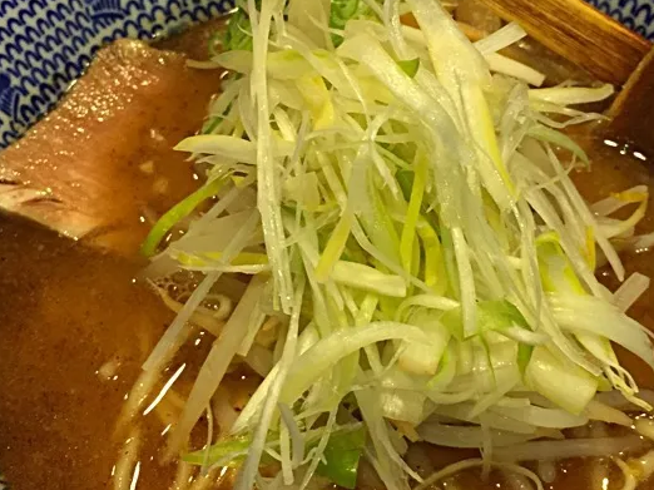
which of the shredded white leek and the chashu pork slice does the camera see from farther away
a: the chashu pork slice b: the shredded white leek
a: the chashu pork slice
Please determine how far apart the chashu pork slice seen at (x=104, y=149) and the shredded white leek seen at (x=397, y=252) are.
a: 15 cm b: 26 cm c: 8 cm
c: 8 cm
